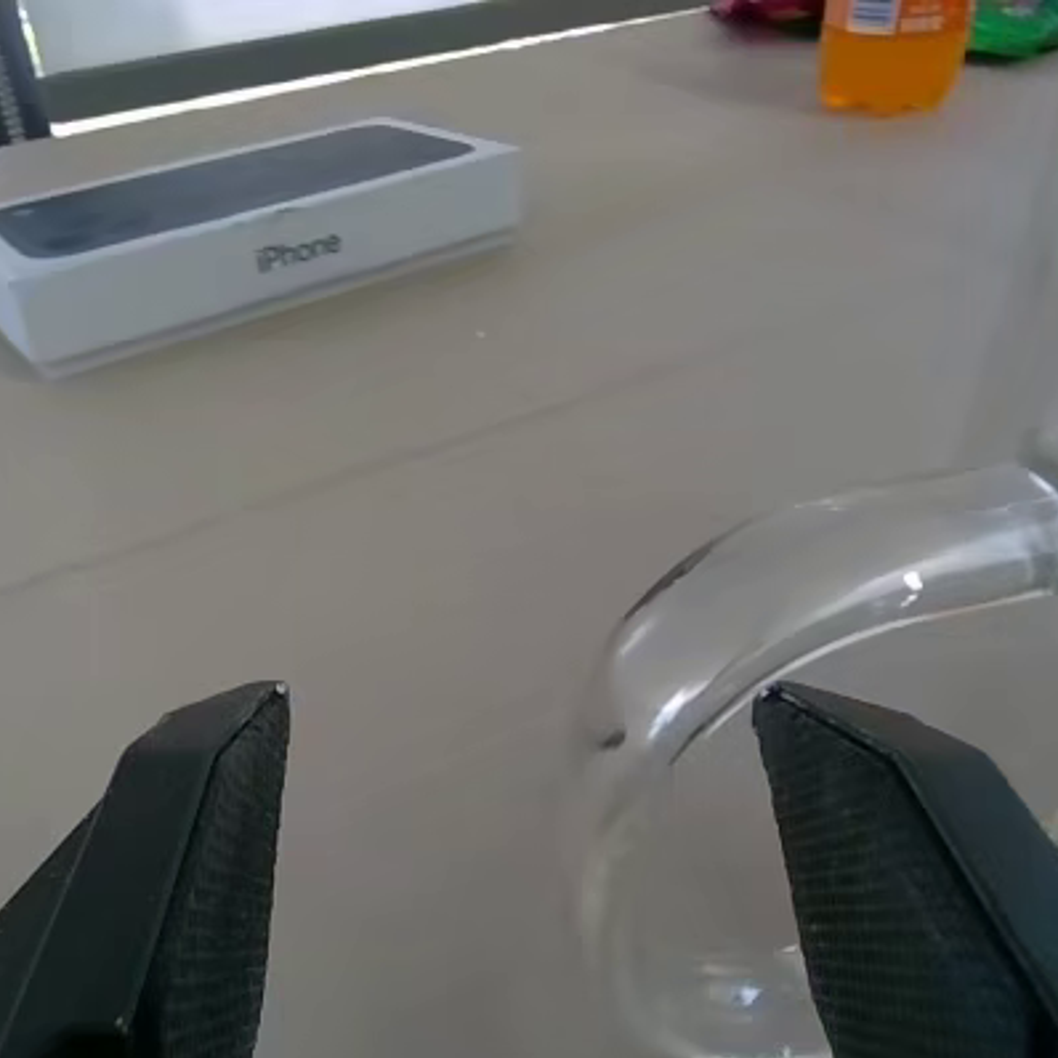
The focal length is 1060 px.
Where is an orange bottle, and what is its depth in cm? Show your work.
Position in the image: (886, 51)
Edge pixels: (822, 57), (960, 57)
Apparent span = 960 - 822 = 138 px
Physical span ~ 5.8 cm
Distance from the camera = focal length * physical span / apparent span = 1060 * 5.8 / 138 = 44.6 cm
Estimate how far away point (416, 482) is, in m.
0.257
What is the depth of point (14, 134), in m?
0.722
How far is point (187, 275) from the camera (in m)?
0.324
